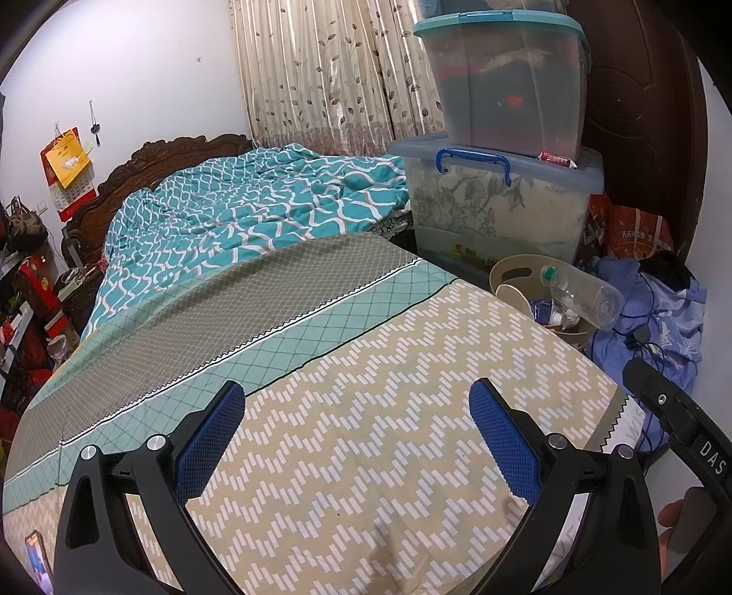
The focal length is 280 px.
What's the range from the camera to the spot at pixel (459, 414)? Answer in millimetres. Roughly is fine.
About 236 mm

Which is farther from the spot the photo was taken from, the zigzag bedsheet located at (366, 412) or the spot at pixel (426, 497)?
The zigzag bedsheet located at (366, 412)

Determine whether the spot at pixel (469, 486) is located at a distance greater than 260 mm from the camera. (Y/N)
N

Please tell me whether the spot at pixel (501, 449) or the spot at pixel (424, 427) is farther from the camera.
The spot at pixel (424, 427)

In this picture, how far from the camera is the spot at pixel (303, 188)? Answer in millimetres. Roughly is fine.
About 990 mm

